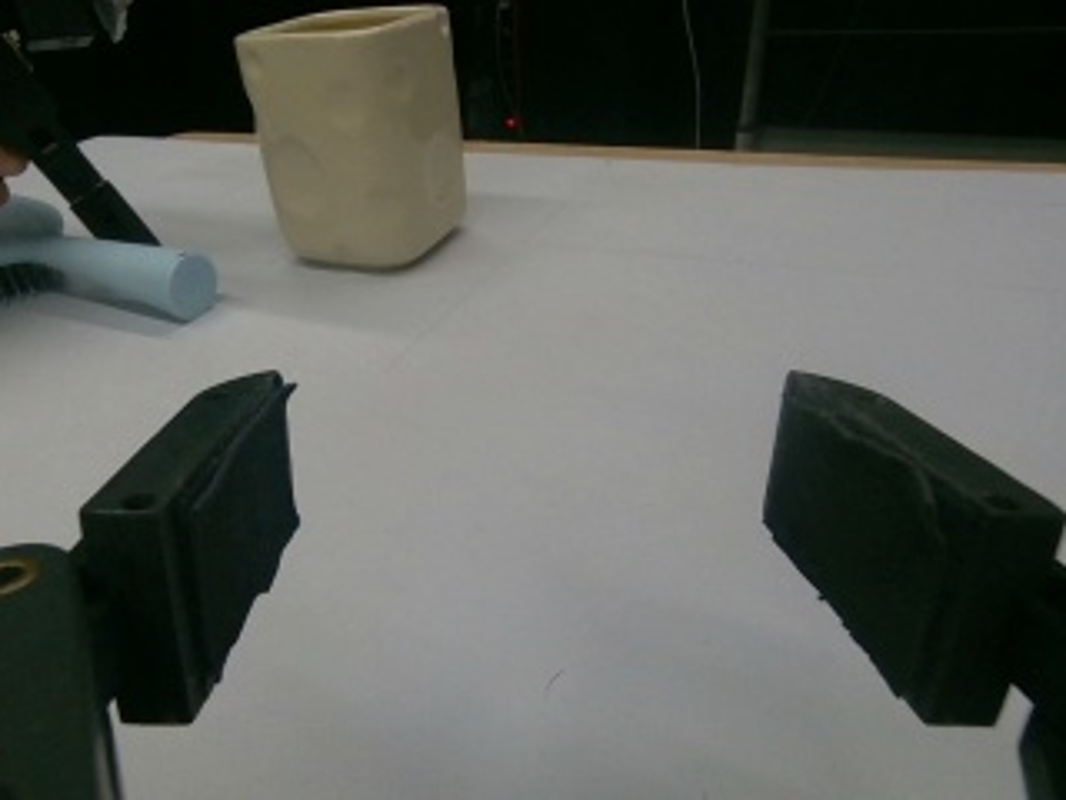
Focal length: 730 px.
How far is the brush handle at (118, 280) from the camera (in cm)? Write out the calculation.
Actual span ≈ 2.7 cm
Edge pixels: (115, 301), (126, 245)
Span in pixels = sqrt((126 - 115)^2 + (301 - 245)^2) = 57 px
Depth = focal length * actual span / span in pixels = 730 * 2.7 / 57 = 34.6 cm
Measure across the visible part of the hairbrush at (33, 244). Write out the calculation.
Actual span ≈ 5.2 cm
Edge pixels: (25, 295), (41, 200)
Span in pixels = sqrt((41 - 25)^2 + (295 - 200)^2) = 96 px
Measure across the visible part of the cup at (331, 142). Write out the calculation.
Actual span ≈ 9.2 cm
Edge pixels: (262, 151), (457, 128)
Span in pixels = sqrt((457 - 262)^2 + (151 - 128)^2) = 196 px
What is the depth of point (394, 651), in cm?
16.9
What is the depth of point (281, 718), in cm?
15.7
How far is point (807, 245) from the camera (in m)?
0.34
